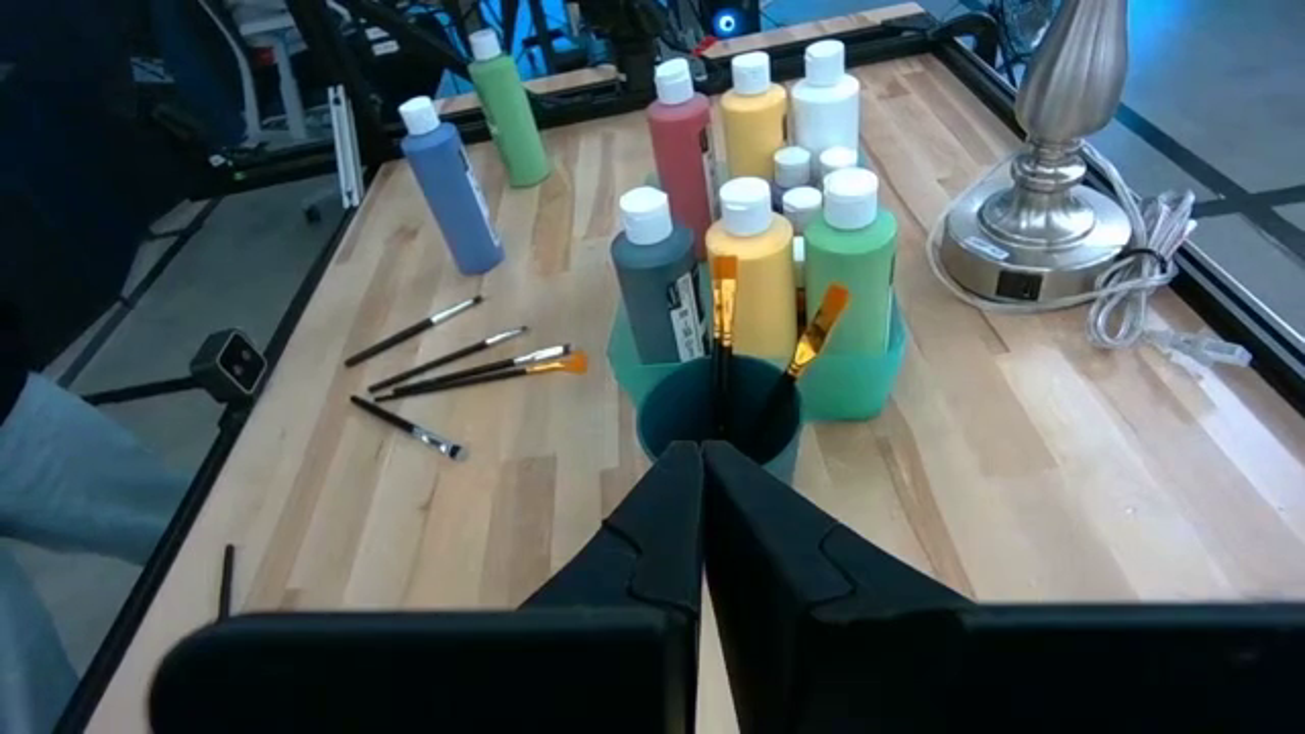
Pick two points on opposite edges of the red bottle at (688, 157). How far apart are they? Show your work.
Real size ≈ 4.5 cm
Opposite edges: (655, 162), (712, 155)
Apparent size = sqrt((712 - 655)^2 + (162 - 155)^2) = 57 px
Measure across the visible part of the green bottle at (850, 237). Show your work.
Real size ≈ 10.7 cm
Opposite edges: (850, 170), (850, 353)
Apparent size = 353 - 170 = 183 px
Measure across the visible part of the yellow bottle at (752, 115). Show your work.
Real size ≈ 4.4 cm
Opposite edges: (724, 115), (784, 115)
Apparent size = 784 - 724 = 60 px
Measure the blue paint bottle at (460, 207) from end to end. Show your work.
Real size ≈ 16.3 cm
Opposite edges: (411, 101), (489, 268)
Apparent size = sqrt((489 - 411)^2 + (268 - 101)^2) = 184 px
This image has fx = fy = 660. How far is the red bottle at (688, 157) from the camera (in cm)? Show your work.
Distance = focal length * real size / apparent size = 660 * 4.5 / 57 = 52.1 cm
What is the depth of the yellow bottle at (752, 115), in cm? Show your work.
Distance = focal length * real size / apparent size = 660 * 4.4 / 60 = 48.4 cm
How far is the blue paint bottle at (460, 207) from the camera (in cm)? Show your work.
Distance = focal length * real size / apparent size = 660 * 16.3 / 184 = 58.5 cm
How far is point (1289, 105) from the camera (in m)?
2.034
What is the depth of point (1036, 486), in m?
0.380
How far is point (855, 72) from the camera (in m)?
0.818
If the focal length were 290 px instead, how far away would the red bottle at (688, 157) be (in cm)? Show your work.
Distance = focal length * real size / apparent size = 290 * 4.5 / 57 = 22.9 cm
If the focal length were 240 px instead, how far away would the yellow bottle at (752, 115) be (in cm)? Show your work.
Distance = focal length * real size / apparent size = 240 * 4.4 / 60 = 17.6 cm
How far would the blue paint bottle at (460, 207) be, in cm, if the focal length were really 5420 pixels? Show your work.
Distance = focal length * real size / apparent size = 5420 * 16.3 / 184 = 480.1 cm
